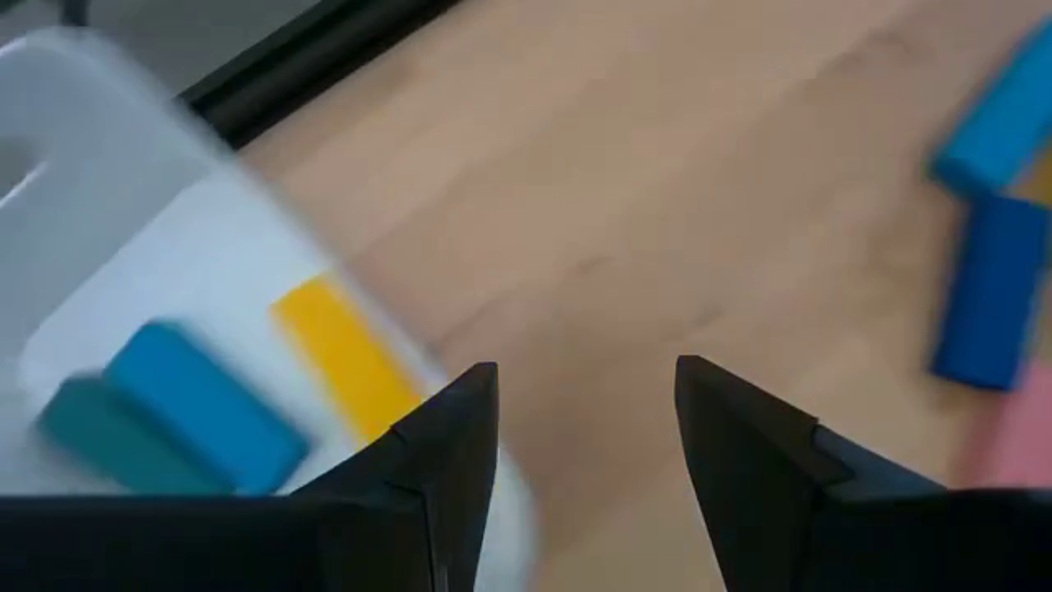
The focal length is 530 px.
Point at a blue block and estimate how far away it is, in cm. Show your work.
Position in the image: (995, 285)
Edges: (973, 383), (1015, 199)
Size in pixels = √((1015 − 973)² + (383 − 199)²) = 189 px
Physical size ≈ 7.2 cm
Distance = focal length × physical size ÷ size in pixels = 530 × 7.2 ÷ 189 = 20.2 cm
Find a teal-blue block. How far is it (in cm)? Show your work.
Position in the image: (89, 420)
Edges: (116, 481), (156, 425)
Size in pixels = √((156 − 116)² + (481 − 425)²) = 69 px
Physical size ≈ 2.4 cm
Distance = focal length × physical size ÷ size in pixels = 530 × 2.4 ÷ 69 = 18.4 cm
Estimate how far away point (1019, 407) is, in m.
0.192
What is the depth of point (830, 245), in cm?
21.4
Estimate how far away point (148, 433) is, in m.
0.194
